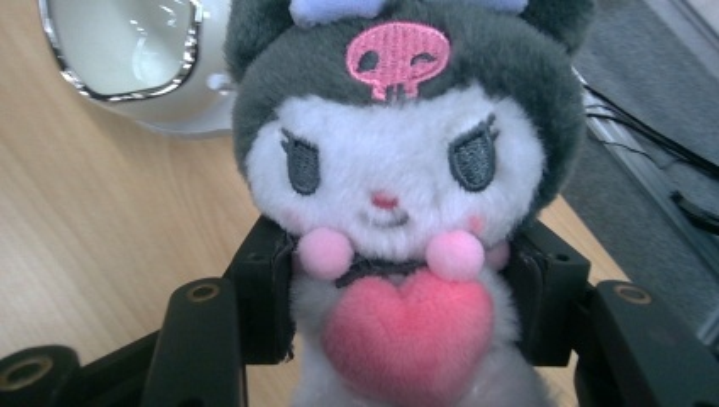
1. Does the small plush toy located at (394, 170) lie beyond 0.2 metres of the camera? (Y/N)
N
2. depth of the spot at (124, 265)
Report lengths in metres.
approx. 0.30 metres
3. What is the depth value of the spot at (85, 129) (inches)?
approx. 12 inches
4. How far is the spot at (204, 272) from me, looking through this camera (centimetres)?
approx. 30 centimetres
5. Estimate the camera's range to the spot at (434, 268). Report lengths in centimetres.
approx. 7 centimetres
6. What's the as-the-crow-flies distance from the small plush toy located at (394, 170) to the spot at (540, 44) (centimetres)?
approx. 3 centimetres
